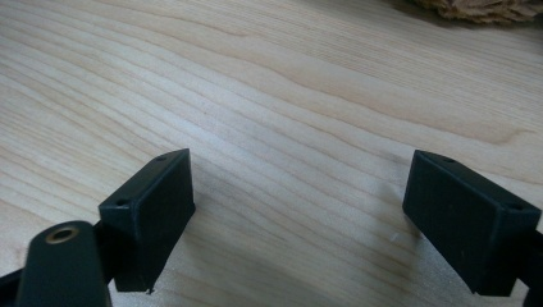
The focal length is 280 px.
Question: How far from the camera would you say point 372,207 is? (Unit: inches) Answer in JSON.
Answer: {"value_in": 4.0}

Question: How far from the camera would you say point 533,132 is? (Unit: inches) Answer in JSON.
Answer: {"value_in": 4.6}

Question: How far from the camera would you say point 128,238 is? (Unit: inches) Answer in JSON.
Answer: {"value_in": 2.4}

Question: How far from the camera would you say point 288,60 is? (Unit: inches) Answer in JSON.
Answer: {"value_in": 5.4}

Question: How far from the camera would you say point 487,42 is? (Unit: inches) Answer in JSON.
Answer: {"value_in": 5.6}

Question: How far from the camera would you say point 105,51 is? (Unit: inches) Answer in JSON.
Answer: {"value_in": 5.6}

